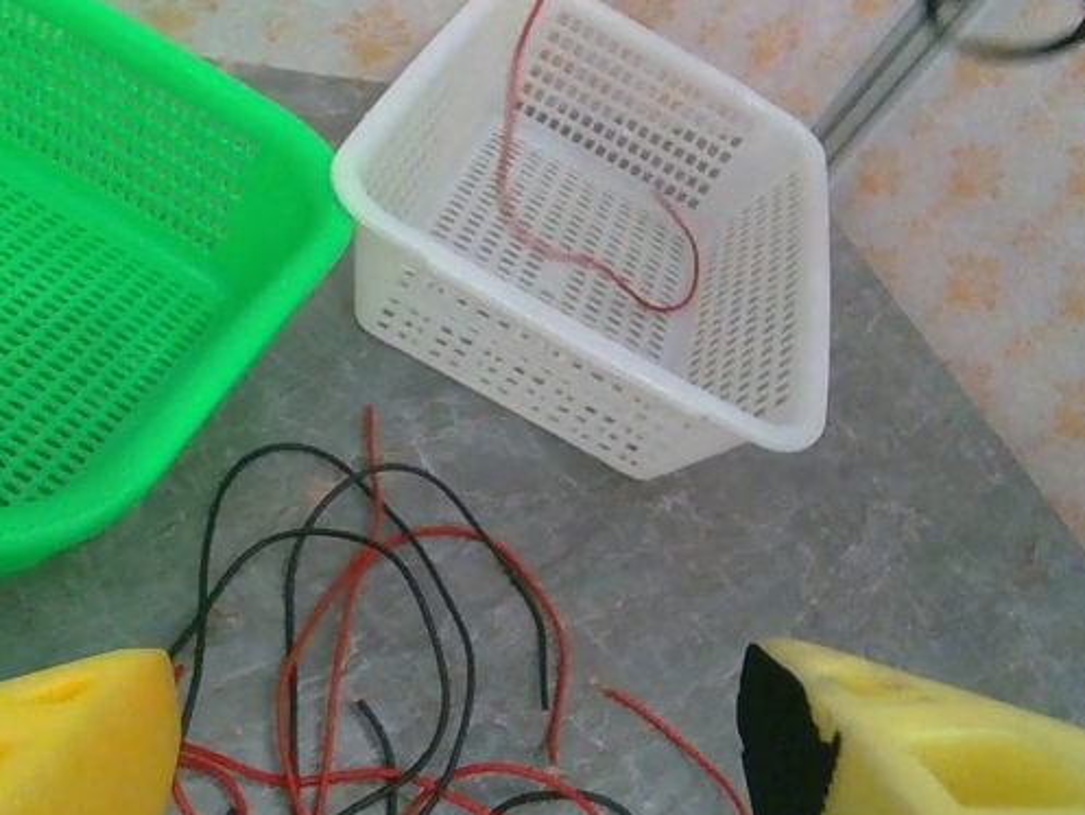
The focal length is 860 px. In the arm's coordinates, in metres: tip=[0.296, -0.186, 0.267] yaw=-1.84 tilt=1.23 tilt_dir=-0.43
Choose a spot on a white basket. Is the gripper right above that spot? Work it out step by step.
White basket: at (586, 390)
Where the gripper would land: below the picture
Gap right in the picture ~ 0.148 m
Gap up in the picture ~ 0.240 m
Picture right, in the arm's axes = (cos(yaw), sin(yaw)) = (cos(-1.84), sin(-1.84)) = (-0.266, -0.964)
Picture up, in the arm's axes = (-sin(yaw), cos(yaw)) = (0.964, -0.266)
Move = gap right * picture right + gap up * picture up = 0.148 * (-0.266, -0.964) + 0.240 * (0.964, -0.266) = (0.192, -0.207) m
Goal = tip + move = (0.296, -0.186) + (0.192, -0.207) = (0.488, -0.393) m
Distance to move = sqrt(0.192**2 + (-0.207)**2) = 0.282 m
Lined up (within 0.02 m)? 0.282 >= 0.02, so no
